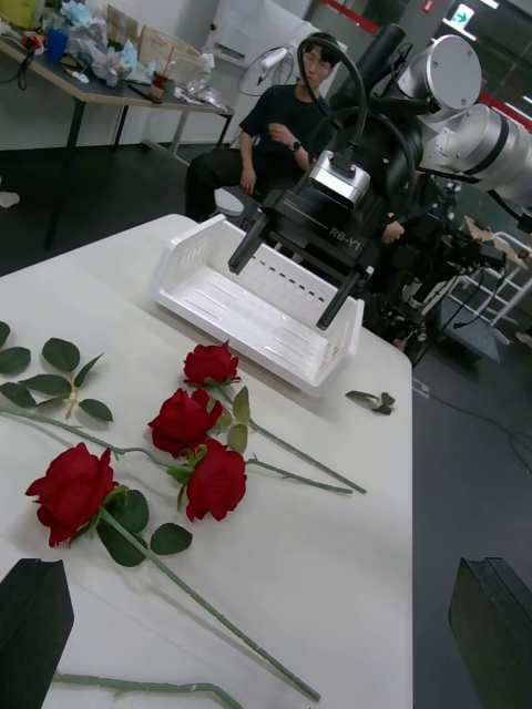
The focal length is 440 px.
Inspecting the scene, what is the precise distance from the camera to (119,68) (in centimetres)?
195.5

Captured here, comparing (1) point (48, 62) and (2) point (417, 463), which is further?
(2) point (417, 463)

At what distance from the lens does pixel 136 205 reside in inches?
110.96

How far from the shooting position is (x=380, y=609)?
517mm

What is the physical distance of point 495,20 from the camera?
419.0cm

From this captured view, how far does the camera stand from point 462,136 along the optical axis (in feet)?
1.365

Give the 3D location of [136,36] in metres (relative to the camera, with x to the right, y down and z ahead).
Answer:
(-0.691, -1.743, 2.343)

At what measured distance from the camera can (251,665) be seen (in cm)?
40.6

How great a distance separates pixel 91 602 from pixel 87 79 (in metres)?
2.078

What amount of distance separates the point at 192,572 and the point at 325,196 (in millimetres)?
391

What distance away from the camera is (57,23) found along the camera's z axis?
192.8 centimetres

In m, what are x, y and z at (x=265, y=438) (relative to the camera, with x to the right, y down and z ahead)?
(0.003, 0.124, 0.647)

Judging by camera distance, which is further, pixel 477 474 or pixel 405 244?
pixel 477 474

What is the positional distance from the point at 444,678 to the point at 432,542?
52.7cm

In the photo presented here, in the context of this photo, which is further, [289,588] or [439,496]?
[439,496]

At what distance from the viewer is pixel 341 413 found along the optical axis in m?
0.788

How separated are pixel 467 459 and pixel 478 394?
0.918 metres

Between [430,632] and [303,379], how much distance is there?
1308 mm

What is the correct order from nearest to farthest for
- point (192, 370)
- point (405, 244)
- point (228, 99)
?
point (192, 370) → point (405, 244) → point (228, 99)

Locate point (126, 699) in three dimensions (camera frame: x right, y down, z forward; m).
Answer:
(-0.110, 0.278, 0.346)

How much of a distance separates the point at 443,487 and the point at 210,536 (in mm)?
1985

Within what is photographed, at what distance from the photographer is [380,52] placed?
39.6cm

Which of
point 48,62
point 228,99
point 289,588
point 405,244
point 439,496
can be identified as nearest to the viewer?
point 289,588
